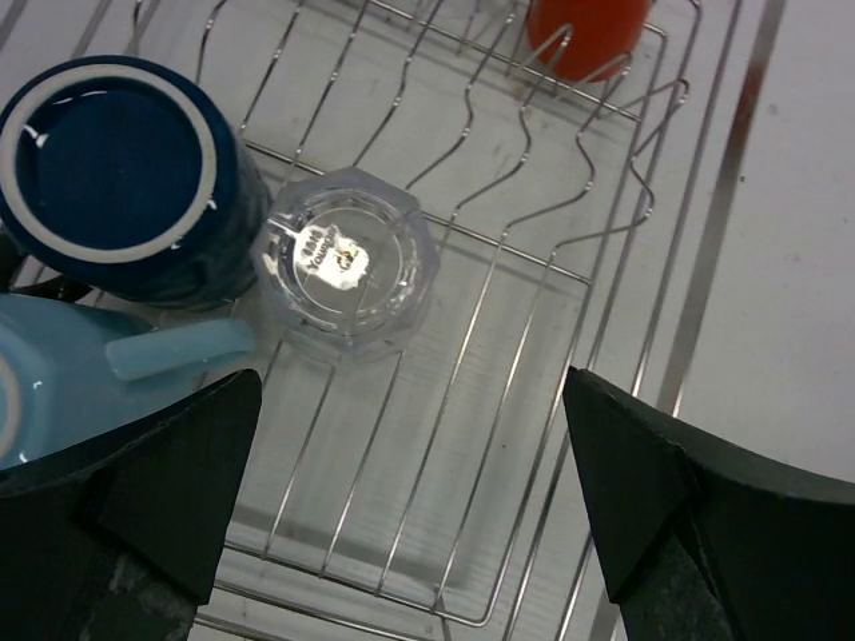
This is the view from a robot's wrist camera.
(1) If a person carried the light blue cup at [84, 370] to the orange-red mug, would they be moving it farther from the camera or closer to the camera?
Solution: farther
(2) Using the orange-red mug as the baseline, is the dark blue cup at [131, 190] farther from the camera or closer to it?
Solution: closer
(3) Is the gripper to the right of the light blue cup at [84, 370]?
Solution: Yep
(4) Horizontal position check: is the dark blue cup at [131, 190] right or left of the orange-red mug in the image?
Solution: left
(5) with the light blue cup at [84, 370] as reference, is the dark blue cup at [131, 190] up or down in the image
Solution: up
(6) If someone slid the orange-red mug over to the dark blue cup at [131, 190], would it travel up or down in the frame?
Solution: down
